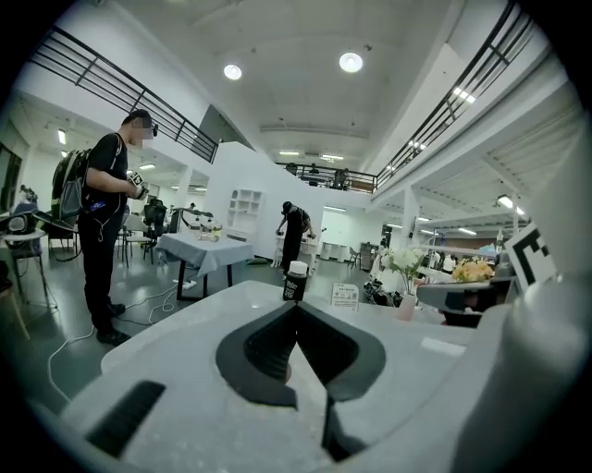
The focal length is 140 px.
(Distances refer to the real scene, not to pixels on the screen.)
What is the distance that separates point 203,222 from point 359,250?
525.9 centimetres

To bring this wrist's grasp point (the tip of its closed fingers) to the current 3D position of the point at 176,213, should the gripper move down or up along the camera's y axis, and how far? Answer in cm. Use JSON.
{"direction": "up", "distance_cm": 51.5}

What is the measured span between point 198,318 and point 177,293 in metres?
1.49

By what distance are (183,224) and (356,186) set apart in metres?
5.71

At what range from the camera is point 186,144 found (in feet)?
9.98

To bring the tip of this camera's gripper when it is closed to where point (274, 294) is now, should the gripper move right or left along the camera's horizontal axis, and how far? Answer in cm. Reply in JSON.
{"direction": "left", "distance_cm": 9.9}

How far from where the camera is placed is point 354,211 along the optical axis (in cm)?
518.5

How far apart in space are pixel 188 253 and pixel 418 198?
12.950ft

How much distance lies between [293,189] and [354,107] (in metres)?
3.99

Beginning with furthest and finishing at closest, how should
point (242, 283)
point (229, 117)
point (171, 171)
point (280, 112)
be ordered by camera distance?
point (280, 112) → point (229, 117) → point (171, 171) → point (242, 283)

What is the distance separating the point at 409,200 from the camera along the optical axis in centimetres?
243.0

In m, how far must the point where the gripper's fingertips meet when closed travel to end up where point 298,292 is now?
0.42

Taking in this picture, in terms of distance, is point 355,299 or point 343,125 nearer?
point 355,299

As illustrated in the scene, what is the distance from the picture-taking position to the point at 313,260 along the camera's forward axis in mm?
3275

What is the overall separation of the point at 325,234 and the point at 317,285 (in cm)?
289.6

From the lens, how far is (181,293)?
4.049ft

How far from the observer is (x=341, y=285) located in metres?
0.50

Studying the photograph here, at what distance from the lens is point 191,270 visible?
202.1 cm

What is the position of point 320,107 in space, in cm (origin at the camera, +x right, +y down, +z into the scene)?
(90.4, -470.0, 414.8)

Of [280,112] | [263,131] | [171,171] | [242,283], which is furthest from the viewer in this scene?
[263,131]

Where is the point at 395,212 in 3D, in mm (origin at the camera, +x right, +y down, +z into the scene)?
(3750, -797, 4626)

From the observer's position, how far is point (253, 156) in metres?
3.81

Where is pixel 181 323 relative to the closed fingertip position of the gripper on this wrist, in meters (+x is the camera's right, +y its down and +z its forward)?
(-0.291, 0.172, 0.141)

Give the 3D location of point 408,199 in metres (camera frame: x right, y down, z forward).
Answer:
(2.371, -0.720, 2.457)

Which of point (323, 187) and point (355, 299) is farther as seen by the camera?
point (323, 187)

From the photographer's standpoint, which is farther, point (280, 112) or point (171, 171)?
point (280, 112)

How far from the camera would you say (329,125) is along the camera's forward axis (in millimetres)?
5008
